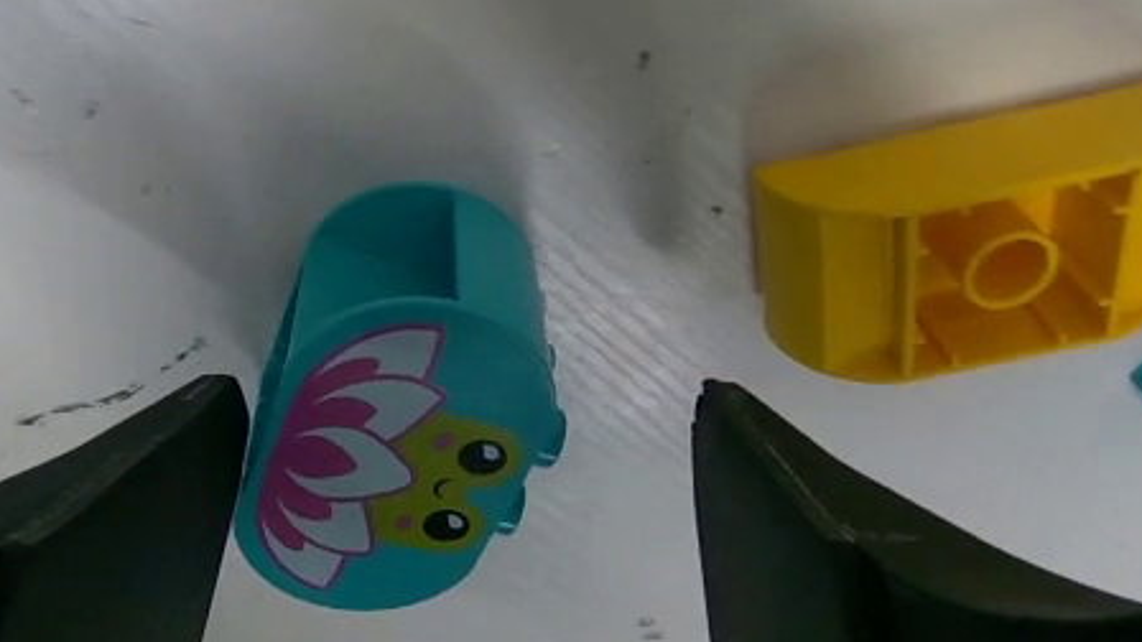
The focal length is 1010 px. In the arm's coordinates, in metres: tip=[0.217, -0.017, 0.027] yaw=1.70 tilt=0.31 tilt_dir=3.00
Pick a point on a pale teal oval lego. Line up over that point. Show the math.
Pale teal oval lego: at (411, 258)
Going straight down, the gripper lands at: (446, 403)
Error right in the picture ~ -0.004 m
Error up in the picture ~ 0.023 m
Picture right, in the arm's axes = (cos(yaw), sin(yaw)) = (cos(1.70), sin(1.70)) = (-0.129, 0.992)
Picture up, in the arm's axes = (-sin(yaw), cos(yaw)) = (-0.992, -0.129)
Move = error right * picture right + error up * picture up = -0.004 * (-0.129, 0.992) + 0.023 * (-0.992, -0.129) = (-0.022, -0.007) m
New position = tip + move = (0.217, -0.017) + (-0.022, -0.007) = (0.195, -0.024) m
Distance to move = sqrt((-0.022)**2 + (-0.007)**2) = 0.023 m
Lined up before the move (within 0.02 m)? 0.023 >= 0.02, so no
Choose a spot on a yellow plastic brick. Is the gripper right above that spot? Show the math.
Yellow plastic brick: at (1015, 233)
Going straight down, the gripper lands at: (446, 403)
Error right in the picture ~ 0.078 m
Error up in the picture ~ 0.029 m
Picture right, in the arm's axes = (cos(yaw), sin(yaw)) = (cos(1.70), sin(1.70)) = (-0.129, 0.992)
Picture up, in the arm's axes = (-sin(yaw), cos(yaw)) = (-0.992, -0.129)
Move = error right * picture right + error up * picture up = 0.078 * (-0.129, 0.992) + 0.029 * (-0.992, -0.129) = (-0.039, 0.074) m
New position = tip + move = (0.217, -0.017) + (-0.039, 0.074) = (0.178, 0.057) m
Distance to move = sqrt((-0.039)**2 + 0.074**2) = 0.084 m
Lined up (within 0.02 m)? 0.084 >= 0.02, so no
